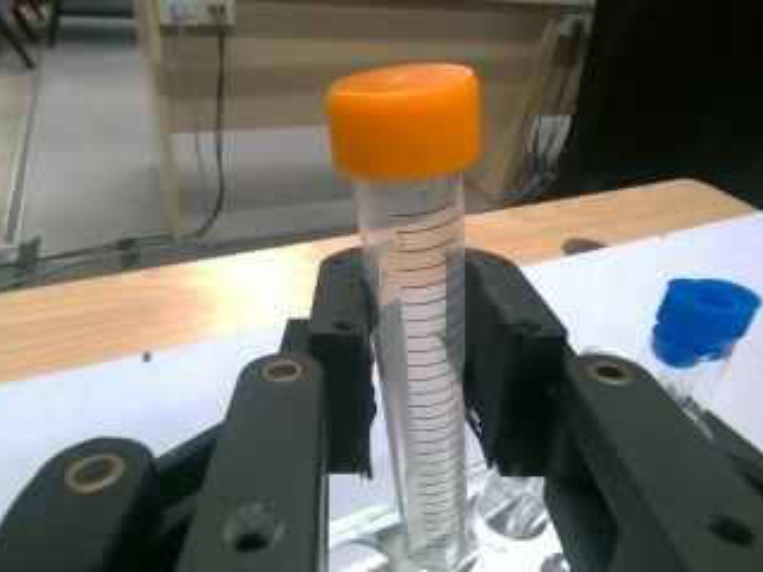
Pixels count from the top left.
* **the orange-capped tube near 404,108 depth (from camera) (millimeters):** 72
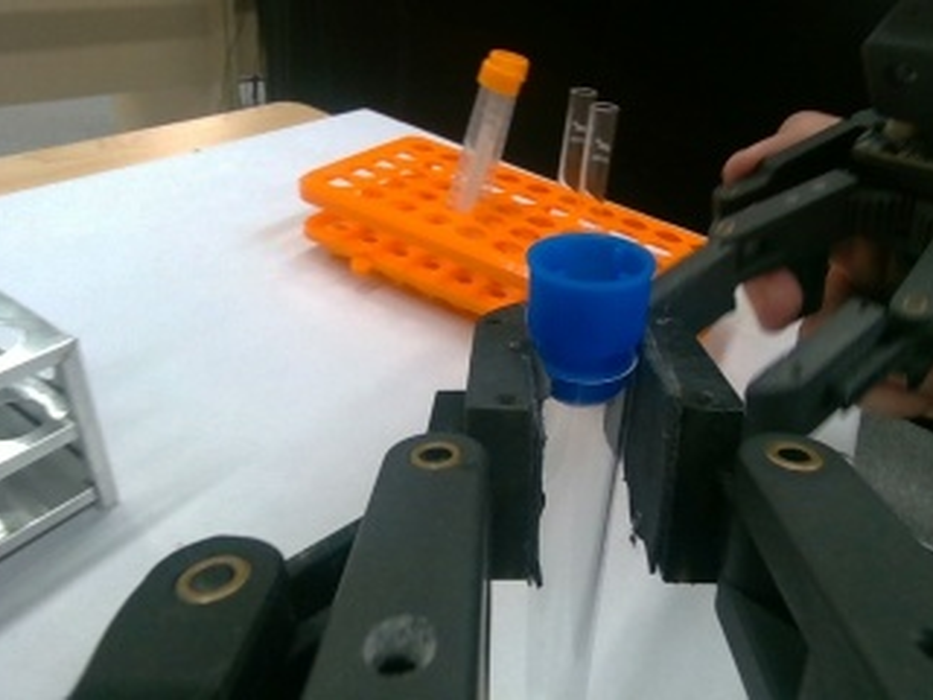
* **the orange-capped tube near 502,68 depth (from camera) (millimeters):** 320
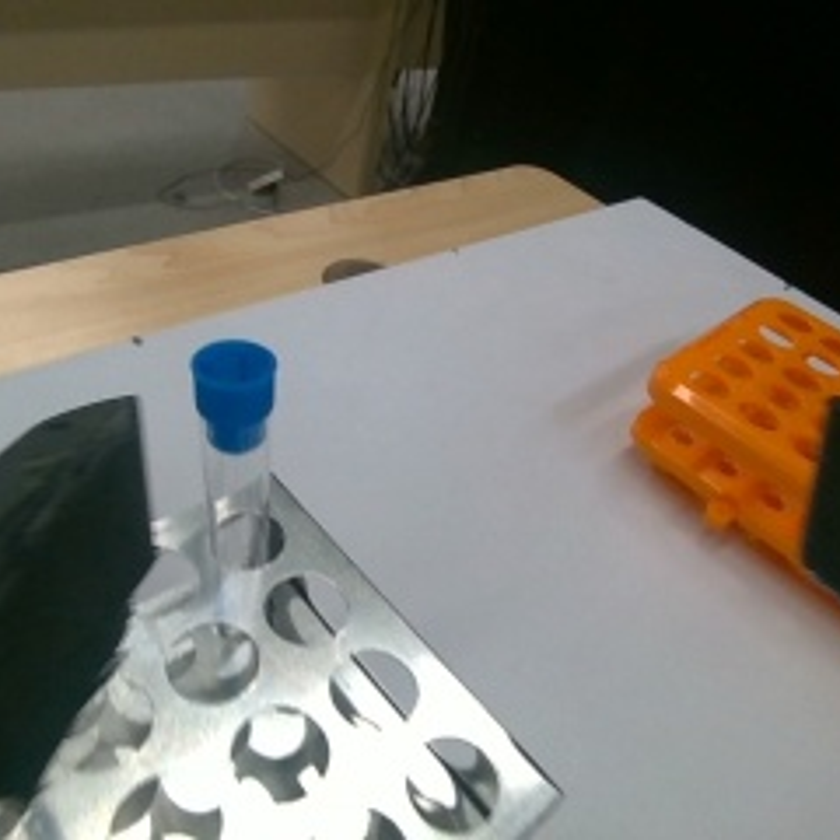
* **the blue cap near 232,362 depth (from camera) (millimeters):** 149
